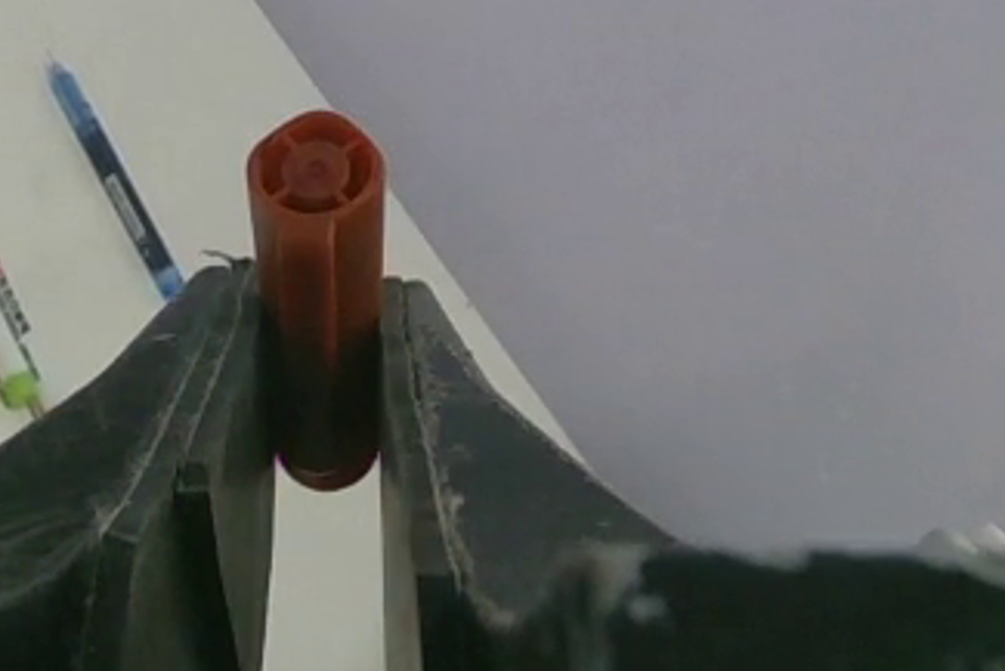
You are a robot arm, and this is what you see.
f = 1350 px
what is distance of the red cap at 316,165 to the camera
The camera is 12.1cm from the red cap at 316,165.
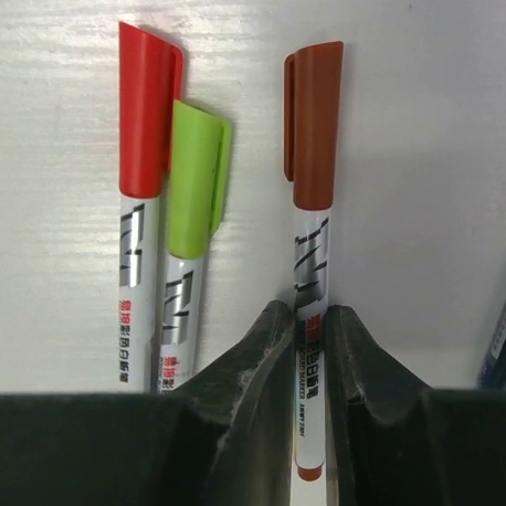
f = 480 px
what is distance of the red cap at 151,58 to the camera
The camera is 11.3cm from the red cap at 151,58.
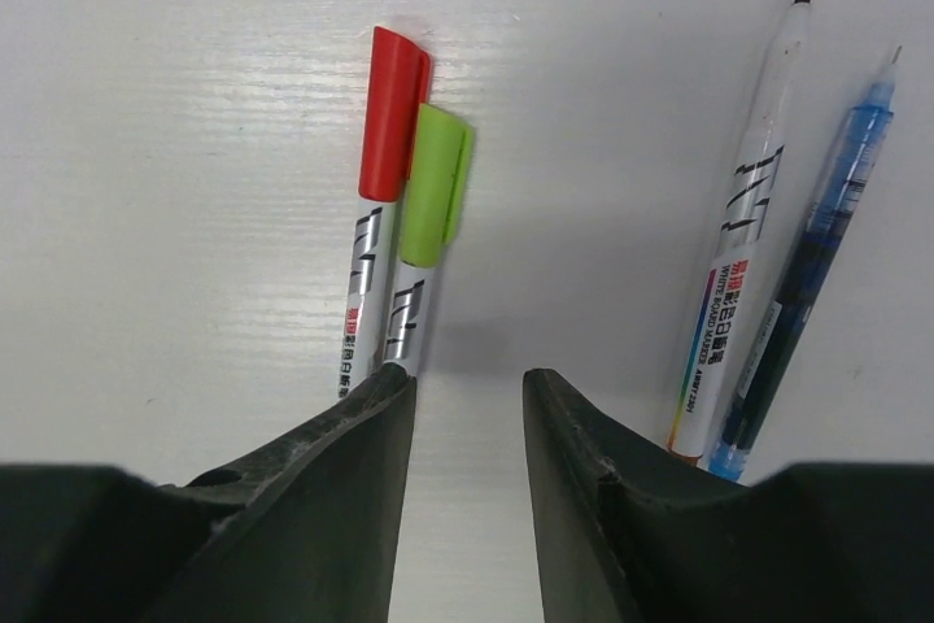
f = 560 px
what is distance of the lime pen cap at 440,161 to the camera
The camera is 14.5cm from the lime pen cap at 440,161.
